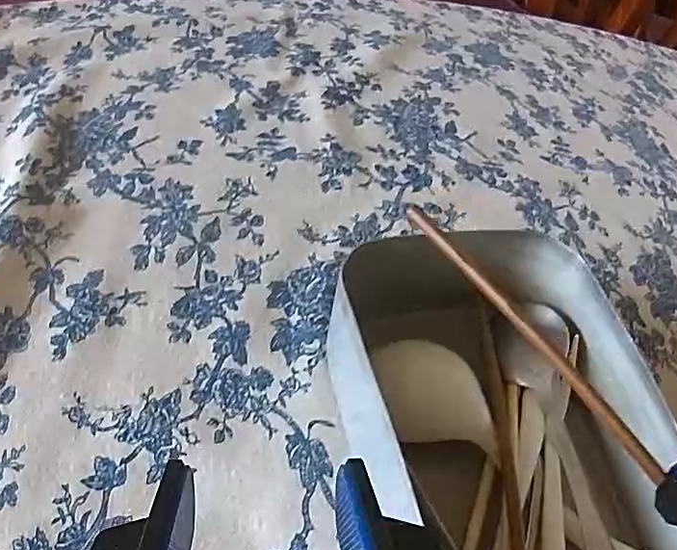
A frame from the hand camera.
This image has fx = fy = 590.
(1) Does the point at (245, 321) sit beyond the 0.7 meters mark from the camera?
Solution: No
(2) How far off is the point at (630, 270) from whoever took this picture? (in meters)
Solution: Maybe 0.36 meters.
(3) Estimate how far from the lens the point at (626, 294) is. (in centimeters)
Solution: Estimated at 34 centimeters.
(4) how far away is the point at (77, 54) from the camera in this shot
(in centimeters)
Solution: The camera is 45 centimeters from the point at (77, 54).
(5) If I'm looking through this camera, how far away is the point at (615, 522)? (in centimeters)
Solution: It's roughly 23 centimeters from the lens.
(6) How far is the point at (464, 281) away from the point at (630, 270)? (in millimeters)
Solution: approx 149 millimeters
